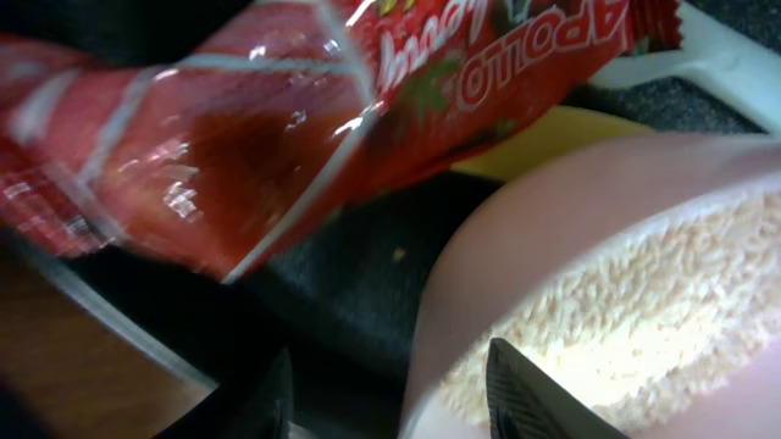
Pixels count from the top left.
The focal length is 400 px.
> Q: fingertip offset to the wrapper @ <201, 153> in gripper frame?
1.1 inches left / 2.2 inches up / 0.5 inches back.
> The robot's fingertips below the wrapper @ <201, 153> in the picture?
Yes.
